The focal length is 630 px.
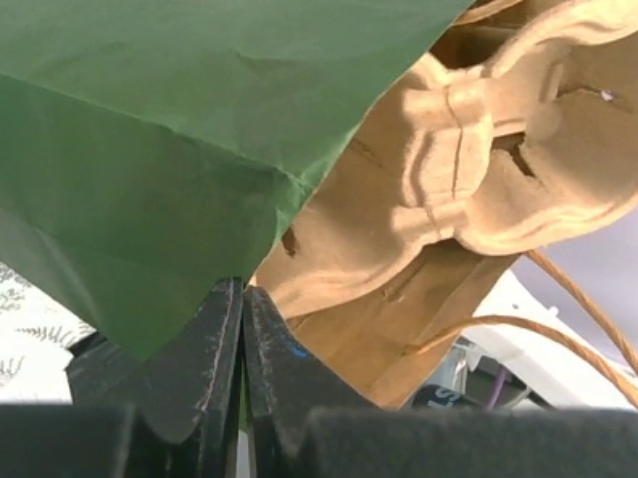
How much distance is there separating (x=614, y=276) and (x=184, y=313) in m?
0.74

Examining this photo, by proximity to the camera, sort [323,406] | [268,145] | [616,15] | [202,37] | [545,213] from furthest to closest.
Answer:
1. [545,213]
2. [616,15]
3. [202,37]
4. [268,145]
5. [323,406]

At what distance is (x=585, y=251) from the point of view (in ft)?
2.66

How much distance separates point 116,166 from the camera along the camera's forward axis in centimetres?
16.5

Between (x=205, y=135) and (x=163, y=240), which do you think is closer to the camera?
(x=205, y=135)

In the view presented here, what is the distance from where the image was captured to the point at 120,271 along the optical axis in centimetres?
18.8

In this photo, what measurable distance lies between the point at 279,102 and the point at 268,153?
21 millimetres

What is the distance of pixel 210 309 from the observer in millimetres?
118

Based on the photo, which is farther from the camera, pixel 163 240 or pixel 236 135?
pixel 163 240

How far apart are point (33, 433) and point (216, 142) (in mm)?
111

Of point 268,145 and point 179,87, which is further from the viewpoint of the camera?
point 179,87

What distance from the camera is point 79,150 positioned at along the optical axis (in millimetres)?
173

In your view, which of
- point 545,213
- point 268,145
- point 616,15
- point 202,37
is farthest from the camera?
point 545,213

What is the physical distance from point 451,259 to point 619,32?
0.11 m

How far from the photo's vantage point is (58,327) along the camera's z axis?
16.30 inches

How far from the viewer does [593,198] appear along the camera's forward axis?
0.897 ft

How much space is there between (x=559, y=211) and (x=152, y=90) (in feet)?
0.58

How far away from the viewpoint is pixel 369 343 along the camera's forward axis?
0.898ft

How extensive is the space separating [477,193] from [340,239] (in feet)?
0.19

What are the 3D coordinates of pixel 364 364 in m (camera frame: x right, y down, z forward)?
(0.018, 0.052, 0.269)

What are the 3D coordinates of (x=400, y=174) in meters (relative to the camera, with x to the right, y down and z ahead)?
(0.028, -0.023, 0.224)

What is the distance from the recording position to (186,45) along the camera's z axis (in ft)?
0.59

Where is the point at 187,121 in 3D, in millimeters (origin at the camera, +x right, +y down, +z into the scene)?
(-31, -28, 146)
